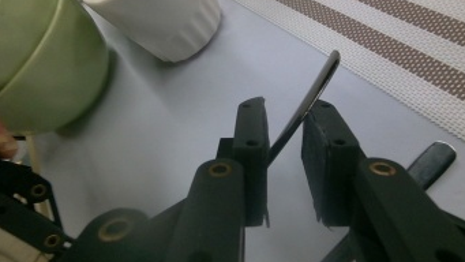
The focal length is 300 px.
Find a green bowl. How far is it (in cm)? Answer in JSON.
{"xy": [53, 89], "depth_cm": 18.9}
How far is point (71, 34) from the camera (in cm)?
19.3
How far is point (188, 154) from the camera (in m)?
0.173
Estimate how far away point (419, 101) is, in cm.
13.1
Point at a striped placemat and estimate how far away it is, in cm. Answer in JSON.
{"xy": [428, 8], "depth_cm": 14.8}
